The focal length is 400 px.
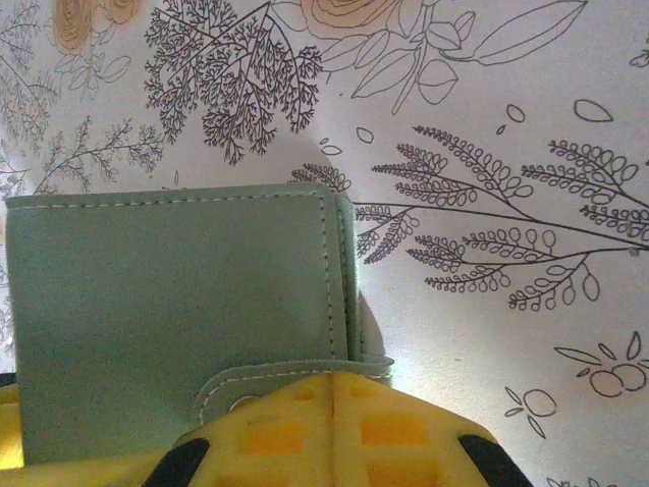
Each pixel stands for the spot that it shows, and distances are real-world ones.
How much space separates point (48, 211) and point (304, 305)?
0.199 feet

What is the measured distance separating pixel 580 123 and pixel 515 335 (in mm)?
43

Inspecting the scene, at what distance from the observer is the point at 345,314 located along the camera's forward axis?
98 mm

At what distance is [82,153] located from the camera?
0.584 ft

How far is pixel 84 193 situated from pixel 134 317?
117 mm

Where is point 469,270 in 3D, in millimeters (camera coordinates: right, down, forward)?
(32, 6, 87)

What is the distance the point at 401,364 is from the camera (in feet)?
0.316

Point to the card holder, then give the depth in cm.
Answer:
[173, 325], 9.2 cm

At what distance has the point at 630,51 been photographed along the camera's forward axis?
69mm

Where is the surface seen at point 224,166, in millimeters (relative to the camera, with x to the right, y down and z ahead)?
(-32, -25, 127)

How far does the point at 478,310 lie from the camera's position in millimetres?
86

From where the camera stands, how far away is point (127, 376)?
0.302ft

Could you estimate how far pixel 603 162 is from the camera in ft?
0.237

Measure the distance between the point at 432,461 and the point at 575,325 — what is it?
0.133 feet

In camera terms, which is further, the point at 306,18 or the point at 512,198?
the point at 306,18

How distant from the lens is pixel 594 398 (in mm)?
75
